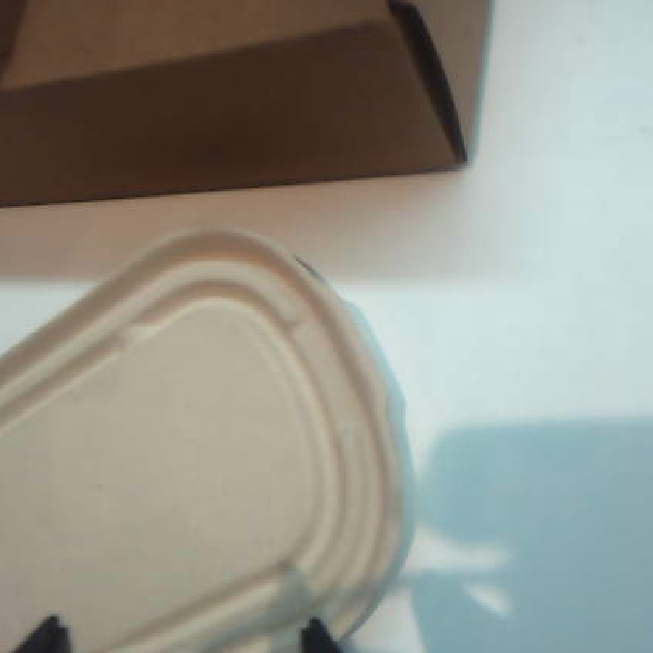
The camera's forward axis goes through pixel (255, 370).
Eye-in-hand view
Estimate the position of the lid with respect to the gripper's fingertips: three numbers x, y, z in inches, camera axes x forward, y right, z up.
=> (4.4, -0.6, 0.3)
